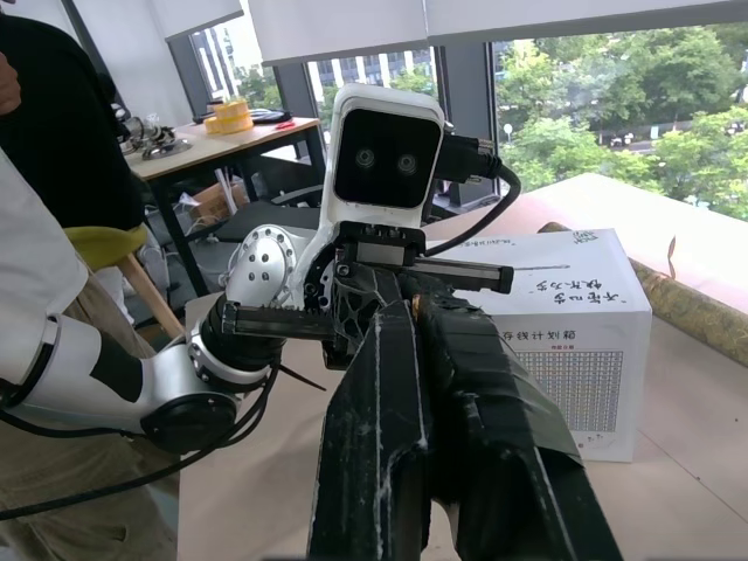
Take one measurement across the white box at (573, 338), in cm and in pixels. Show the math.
Actual span ≈ 17.7 cm
Opposite edges: (522, 236), (632, 455)
Span in the image = √((632 - 522)² + (455 - 236)²) = 245 px
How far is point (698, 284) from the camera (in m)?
0.47
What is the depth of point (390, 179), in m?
0.19
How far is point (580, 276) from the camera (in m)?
0.31
